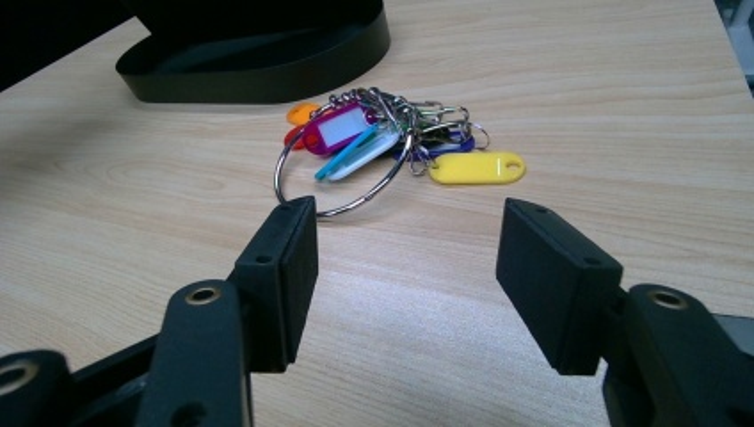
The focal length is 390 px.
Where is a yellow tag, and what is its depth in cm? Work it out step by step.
Position in the image: (481, 166)
Opposite edges: (431, 168), (525, 168)
Size in pixels = 525 - 431 = 94 px
Real size: about 4.7 cm
Depth = focal length * real size / size in pixels = 390 * 4.7 / 94 = 19.5 cm
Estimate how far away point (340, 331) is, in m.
0.156
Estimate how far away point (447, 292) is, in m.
0.157
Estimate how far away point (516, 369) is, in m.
0.131
